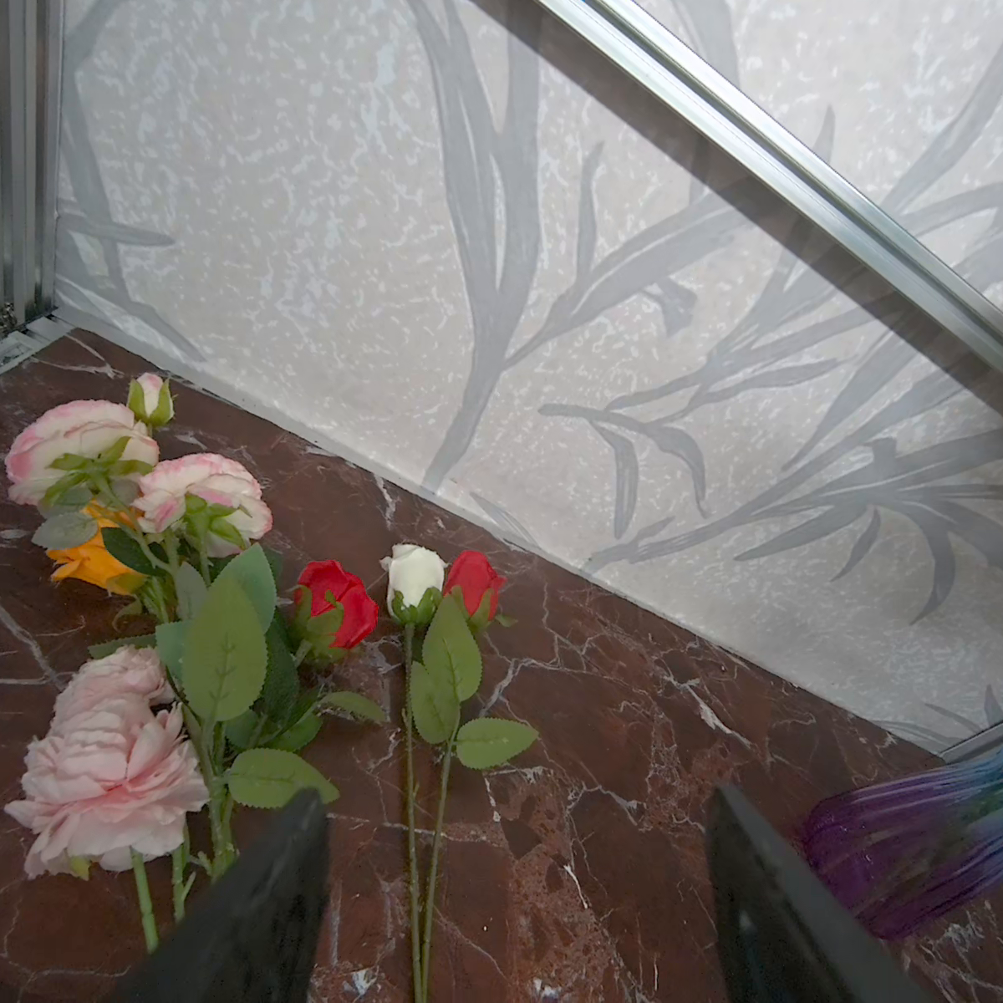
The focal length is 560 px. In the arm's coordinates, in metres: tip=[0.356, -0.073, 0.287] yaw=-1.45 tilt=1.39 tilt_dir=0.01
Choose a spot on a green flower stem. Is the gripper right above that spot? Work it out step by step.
Green flower stem: pixel (142, 883)
Spot straight below the gripper: below the image
Offset right in the image ≈ -0.049 m
Offset up in the image ≈ 0.064 m
Image right, in the arm's axes = (cos(yaw), sin(yaw)) = (cos(-1.45), sin(-1.45)) = (0.121, -0.993)
Image up, in the arm's axes = (-sin(yaw), cos(yaw)) = (0.993, 0.121)
Move = offset right × image right + offset up × image up = -0.049 × (0.121, -0.993) + 0.064 × (0.993, 0.121) = (0.058, 0.056) m
Goal = tip + move = (0.356, -0.073) + (0.058, 0.056) = (0.414, -0.017) m
Length of the move = √(0.058² + 0.056²) = 0.081 m
Lined up (within 0.02 m)? 0.081 ≥ 0.02, so no
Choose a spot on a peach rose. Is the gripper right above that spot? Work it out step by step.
Peach rose: pixel (80, 430)
Spot straight below the gripper: below the image
Offset right in the image ≈ -0.175 m
Offset up in the image ≈ 0.240 m
Image right, in the arm's axes = (cos(yaw), sin(yaw)) = (cos(-1.45), sin(-1.45)) = (0.121, -0.993)
Image up, in the arm's axes = (-sin(yaw), cos(yaw)) = (0.993, 0.121)
Move = offset right × image right + offset up × image up = -0.175 × (0.121, -0.993) + 0.240 × (0.993, 0.121) = (0.217, 0.203) m
Goal = tip + move = (0.356, -0.073) + (0.217, 0.203) = (0.573, 0.130) m
Length of the move = √(0.217² + 0.203²) = 0.297 m
Lined up (within 0.02 m)? 0.297 ≥ 0.02, so no
